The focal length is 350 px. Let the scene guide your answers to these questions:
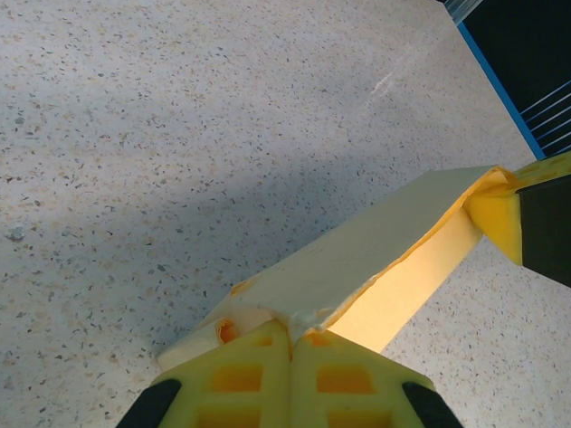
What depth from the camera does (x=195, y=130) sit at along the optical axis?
258 millimetres

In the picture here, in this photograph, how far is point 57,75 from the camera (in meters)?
0.225

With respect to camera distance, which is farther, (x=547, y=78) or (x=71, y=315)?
(x=547, y=78)

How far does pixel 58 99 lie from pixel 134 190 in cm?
7.6

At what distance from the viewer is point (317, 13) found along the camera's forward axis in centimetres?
42.0

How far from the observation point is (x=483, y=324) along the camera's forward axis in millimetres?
314

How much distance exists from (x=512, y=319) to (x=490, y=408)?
10.0cm

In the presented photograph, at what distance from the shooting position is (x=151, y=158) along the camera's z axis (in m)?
0.231

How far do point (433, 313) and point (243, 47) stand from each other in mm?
290

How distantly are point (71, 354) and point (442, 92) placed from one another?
1.671 feet

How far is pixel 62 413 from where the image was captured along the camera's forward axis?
155 mm

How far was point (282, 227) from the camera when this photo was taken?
0.844 feet

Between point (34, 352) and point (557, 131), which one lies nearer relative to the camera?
point (34, 352)

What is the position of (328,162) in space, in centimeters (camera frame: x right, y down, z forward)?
(3.7, -4.5, 31.1)

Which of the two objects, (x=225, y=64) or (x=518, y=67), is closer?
(x=225, y=64)

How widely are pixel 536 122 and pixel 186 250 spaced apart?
2.133 feet

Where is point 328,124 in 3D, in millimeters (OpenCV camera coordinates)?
(41, -85, 336)

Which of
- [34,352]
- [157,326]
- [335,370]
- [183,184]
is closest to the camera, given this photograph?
[335,370]

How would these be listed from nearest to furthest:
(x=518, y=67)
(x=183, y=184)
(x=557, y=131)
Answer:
(x=183, y=184) → (x=557, y=131) → (x=518, y=67)

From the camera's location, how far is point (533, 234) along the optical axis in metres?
0.147

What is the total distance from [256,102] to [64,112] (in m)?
0.144

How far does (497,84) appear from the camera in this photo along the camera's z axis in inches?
24.84

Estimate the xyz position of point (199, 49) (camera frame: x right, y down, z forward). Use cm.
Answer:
(-7.3, -14.0, 29.7)
